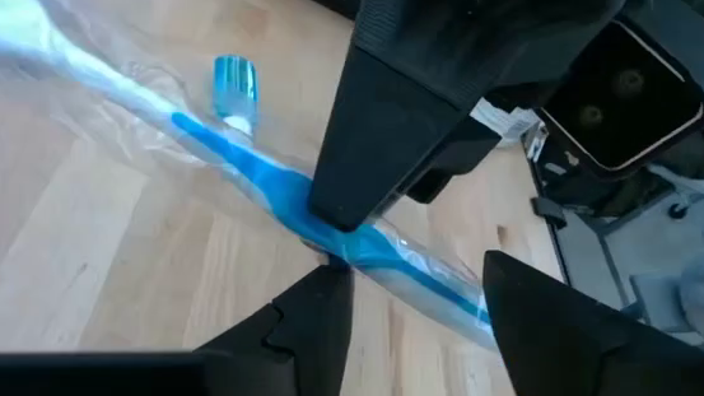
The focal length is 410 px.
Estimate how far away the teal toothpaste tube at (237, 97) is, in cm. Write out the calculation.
True size ≈ 3.6 cm
Edges: (213, 97), (259, 97)
Size in the image = 259 − 213 = 46 px
Depth = focal length × true size ÷ size in the image = 410 × 3.6 ÷ 46 = 32.1 cm
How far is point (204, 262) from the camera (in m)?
0.260
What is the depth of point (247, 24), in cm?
40.5
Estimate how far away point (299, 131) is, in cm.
36.5
